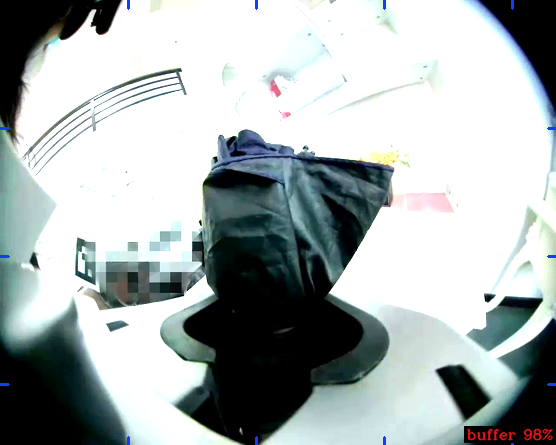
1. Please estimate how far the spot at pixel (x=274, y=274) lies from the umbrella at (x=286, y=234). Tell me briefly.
~26 mm
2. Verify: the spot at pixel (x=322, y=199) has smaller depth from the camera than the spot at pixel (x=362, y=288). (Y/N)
Y
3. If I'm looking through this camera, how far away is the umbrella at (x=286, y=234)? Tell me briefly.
The camera is 79 mm from the umbrella at (x=286, y=234).
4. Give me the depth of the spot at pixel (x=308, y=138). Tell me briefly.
Close to 717 mm.
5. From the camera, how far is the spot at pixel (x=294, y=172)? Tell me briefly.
The depth is 81 mm.
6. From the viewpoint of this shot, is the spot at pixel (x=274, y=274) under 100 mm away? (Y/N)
Y
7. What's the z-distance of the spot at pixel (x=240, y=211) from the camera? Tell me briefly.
79 mm.
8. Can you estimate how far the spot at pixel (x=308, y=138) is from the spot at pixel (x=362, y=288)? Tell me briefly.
~813 mm
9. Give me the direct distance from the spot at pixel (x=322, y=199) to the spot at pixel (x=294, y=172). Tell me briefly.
Straight line: 26 mm.
